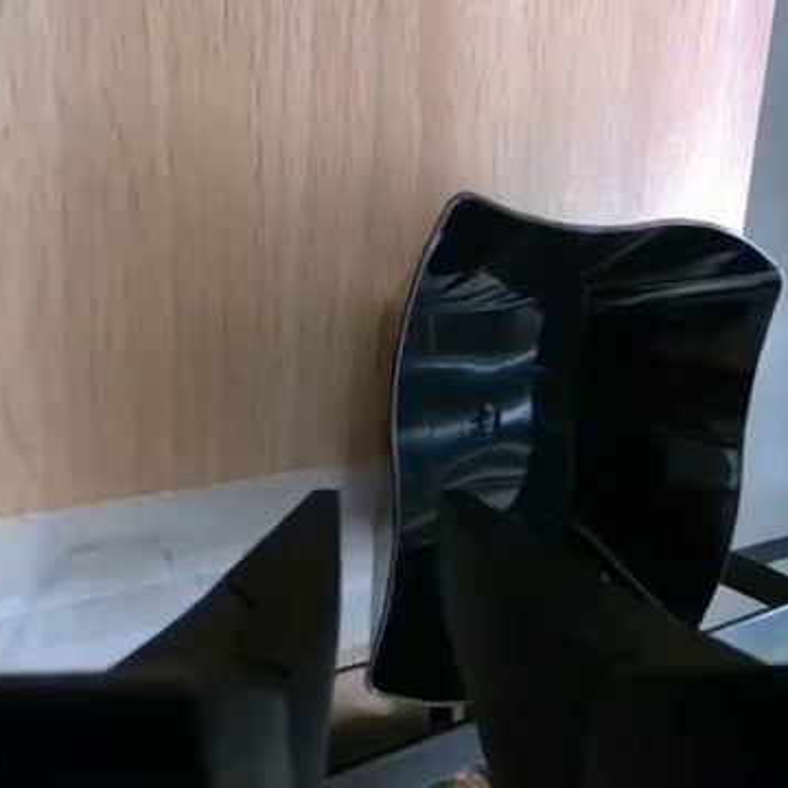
the glossy black wavy-edged mini plate at x=594, y=416 offset from gripper (L/R): right 2 in
